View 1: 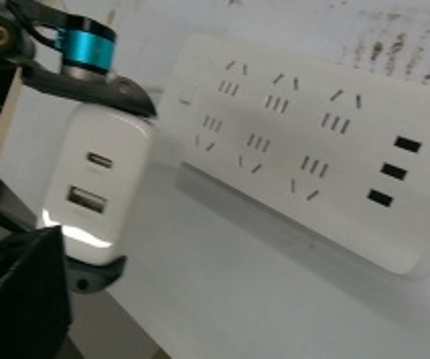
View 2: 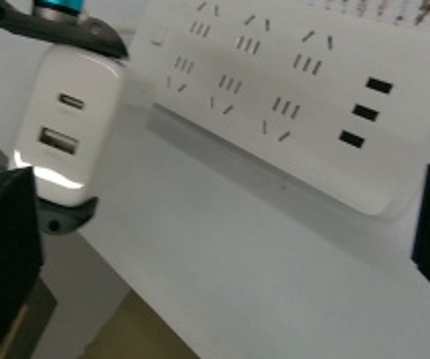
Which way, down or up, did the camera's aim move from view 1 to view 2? down
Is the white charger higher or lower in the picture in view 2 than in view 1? higher
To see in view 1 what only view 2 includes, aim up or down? down
